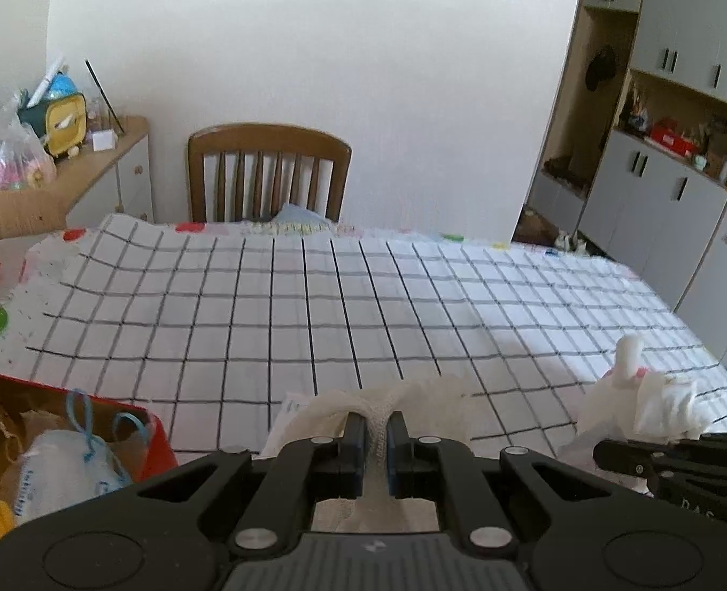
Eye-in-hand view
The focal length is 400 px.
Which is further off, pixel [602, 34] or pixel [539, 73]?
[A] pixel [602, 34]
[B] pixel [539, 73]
A
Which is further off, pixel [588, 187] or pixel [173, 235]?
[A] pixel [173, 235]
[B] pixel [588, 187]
B
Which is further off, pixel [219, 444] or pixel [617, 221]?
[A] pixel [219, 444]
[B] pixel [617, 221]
B
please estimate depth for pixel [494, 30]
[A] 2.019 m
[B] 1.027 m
B
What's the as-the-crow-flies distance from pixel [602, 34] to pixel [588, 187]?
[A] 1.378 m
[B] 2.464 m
A
